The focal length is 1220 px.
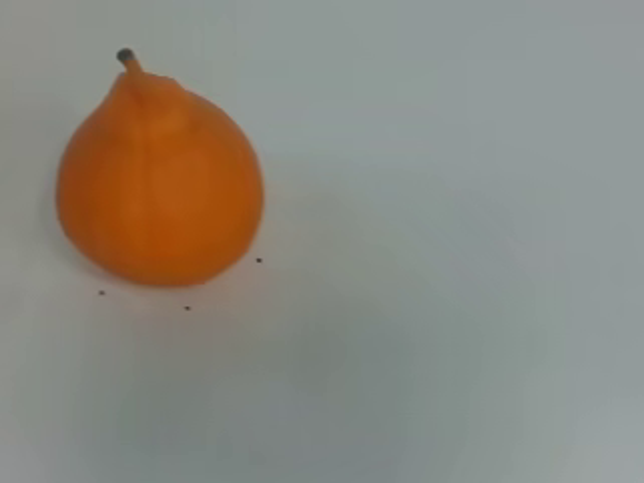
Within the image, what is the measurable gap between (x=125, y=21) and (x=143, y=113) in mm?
171

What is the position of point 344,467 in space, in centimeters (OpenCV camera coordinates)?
(0.8, 8.2, 44.1)

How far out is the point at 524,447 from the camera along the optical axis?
0.451m

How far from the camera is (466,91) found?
0.588m

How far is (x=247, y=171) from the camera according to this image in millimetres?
483

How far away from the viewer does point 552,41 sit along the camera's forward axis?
2.026ft

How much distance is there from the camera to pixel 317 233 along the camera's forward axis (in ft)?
1.706

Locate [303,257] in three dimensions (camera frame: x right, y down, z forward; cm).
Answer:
(-0.8, 0.7, 51.0)

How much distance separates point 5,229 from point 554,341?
232 millimetres

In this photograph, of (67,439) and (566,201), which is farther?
(566,201)

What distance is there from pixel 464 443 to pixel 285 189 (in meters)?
0.147

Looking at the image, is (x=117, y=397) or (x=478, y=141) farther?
(x=478, y=141)

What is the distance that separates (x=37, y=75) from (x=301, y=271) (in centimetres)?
17.6

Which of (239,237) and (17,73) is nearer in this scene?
(239,237)

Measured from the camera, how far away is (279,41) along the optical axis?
0.608 m

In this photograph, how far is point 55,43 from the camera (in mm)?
600

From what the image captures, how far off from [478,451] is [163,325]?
0.132 meters

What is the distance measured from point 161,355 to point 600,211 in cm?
20.2

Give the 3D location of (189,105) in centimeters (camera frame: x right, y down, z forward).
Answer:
(-5.1, -5.3, 47.2)

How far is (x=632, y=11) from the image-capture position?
0.638 meters

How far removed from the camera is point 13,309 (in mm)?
484
